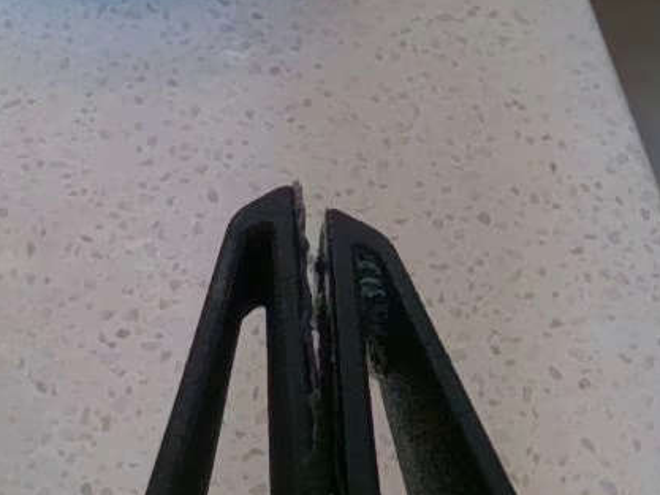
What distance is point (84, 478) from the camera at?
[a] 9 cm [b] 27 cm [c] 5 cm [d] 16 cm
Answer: b
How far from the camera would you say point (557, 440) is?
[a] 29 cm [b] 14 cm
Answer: a
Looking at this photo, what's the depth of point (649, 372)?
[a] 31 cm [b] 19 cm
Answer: a
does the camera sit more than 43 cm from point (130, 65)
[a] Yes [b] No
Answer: b
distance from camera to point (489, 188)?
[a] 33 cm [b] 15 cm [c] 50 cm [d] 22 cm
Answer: a
